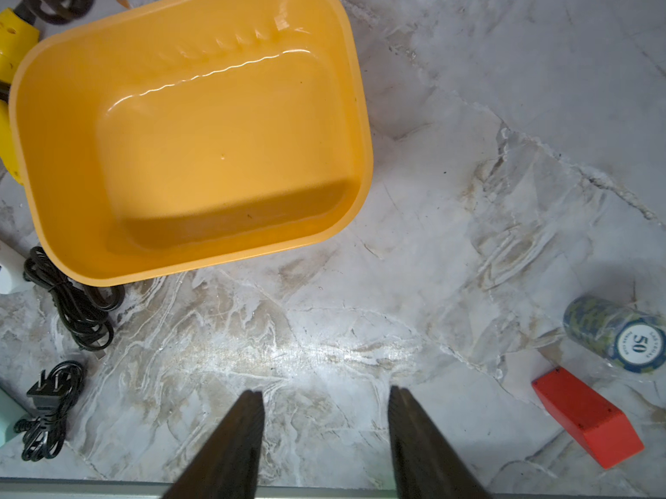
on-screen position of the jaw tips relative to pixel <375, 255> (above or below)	below
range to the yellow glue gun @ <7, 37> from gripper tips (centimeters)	36.9
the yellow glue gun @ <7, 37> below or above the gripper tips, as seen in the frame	above
